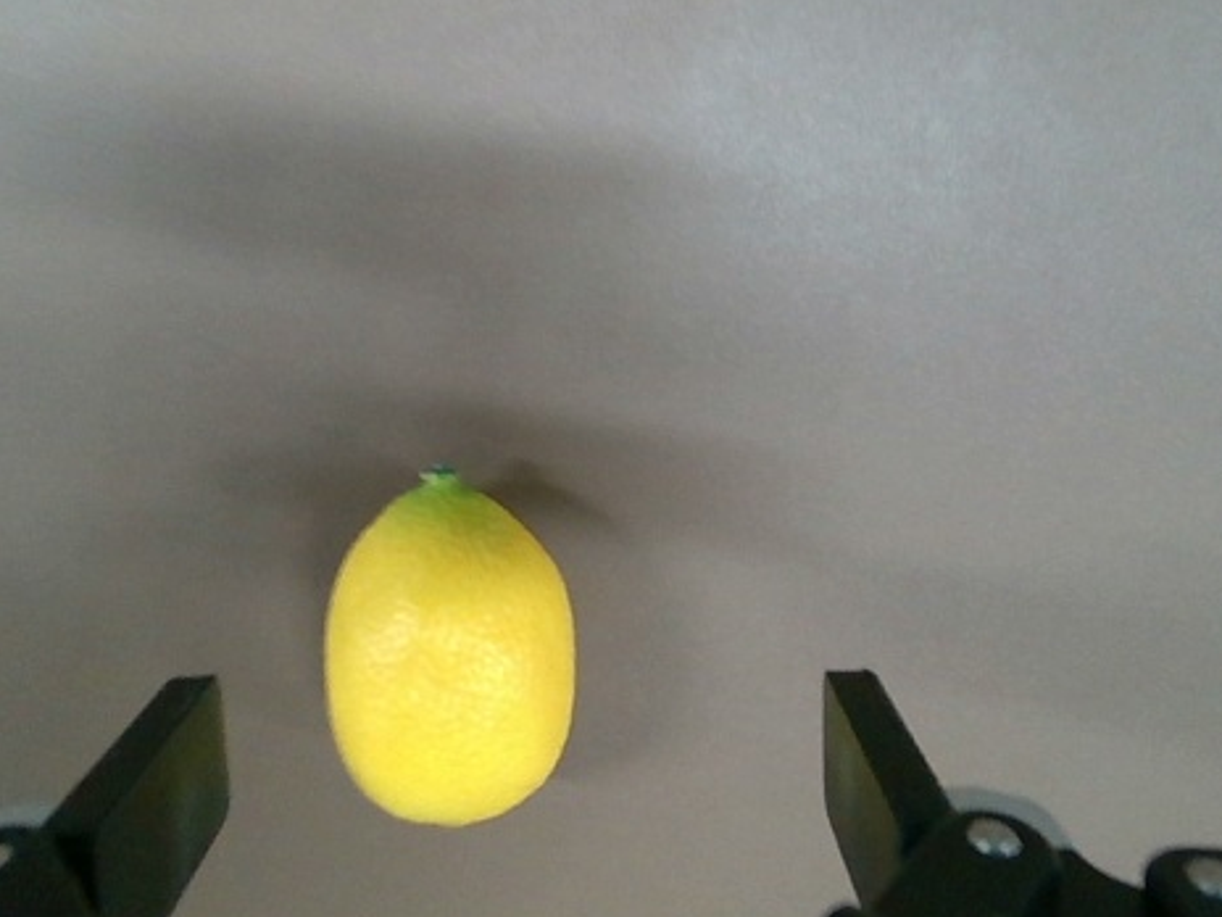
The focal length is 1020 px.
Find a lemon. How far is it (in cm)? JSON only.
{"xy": [449, 657], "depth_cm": 20.4}
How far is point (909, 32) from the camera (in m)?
0.246
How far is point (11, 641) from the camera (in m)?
0.274
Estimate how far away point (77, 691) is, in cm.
27.6
